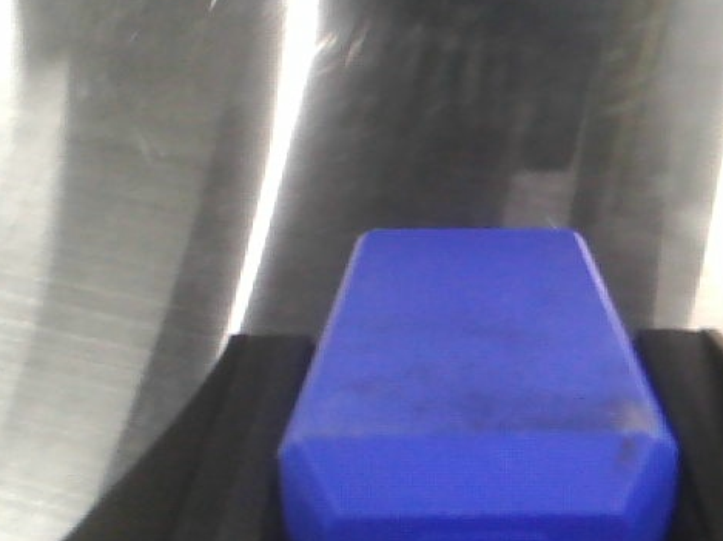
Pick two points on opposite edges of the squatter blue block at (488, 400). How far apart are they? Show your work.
Physical span ≈ 3.9 cm
Edge pixels: (299, 400), (654, 400)
Apparent span = 654 − 299 = 355 px
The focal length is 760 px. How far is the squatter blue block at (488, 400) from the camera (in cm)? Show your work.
Depth = focal length × physical span / apparent span = 760 × 3.9 / 355 = 8.3 cm
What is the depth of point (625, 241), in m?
0.242
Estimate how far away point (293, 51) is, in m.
0.249
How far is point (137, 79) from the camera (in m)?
0.246
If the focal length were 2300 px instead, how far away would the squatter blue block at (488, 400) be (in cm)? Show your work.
Depth = focal length × physical span / apparent span = 2300 × 3.9 / 355 = 25.3 cm
